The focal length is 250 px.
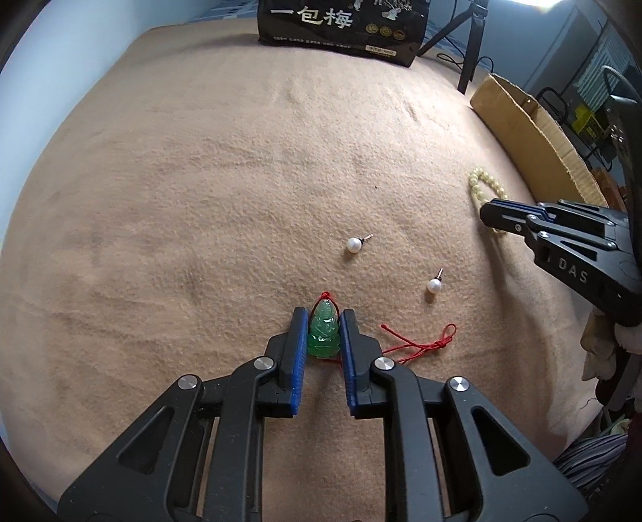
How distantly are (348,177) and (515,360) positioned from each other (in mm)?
182

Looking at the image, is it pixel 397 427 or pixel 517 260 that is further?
pixel 517 260

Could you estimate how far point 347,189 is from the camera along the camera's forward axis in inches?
6.20

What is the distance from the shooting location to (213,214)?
136 mm

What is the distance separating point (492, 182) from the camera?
0.626 feet

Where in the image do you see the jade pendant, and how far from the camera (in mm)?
(323,336), 110 mm

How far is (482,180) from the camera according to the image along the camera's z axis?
0.190 meters

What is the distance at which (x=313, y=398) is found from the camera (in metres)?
0.108

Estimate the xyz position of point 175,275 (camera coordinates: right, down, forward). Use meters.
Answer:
(-0.081, 0.012, 0.119)

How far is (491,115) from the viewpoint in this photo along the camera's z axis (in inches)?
8.94

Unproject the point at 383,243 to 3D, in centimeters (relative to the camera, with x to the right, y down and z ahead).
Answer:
(3.7, -0.6, 14.6)

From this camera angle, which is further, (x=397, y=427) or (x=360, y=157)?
(x=360, y=157)

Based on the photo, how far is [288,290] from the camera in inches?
5.01

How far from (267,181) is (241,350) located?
0.102 metres

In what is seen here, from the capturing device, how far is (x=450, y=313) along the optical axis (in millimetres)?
135

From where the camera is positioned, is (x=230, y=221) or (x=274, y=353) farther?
(x=230, y=221)

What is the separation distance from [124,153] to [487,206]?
294mm

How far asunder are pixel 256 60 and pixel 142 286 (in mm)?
273
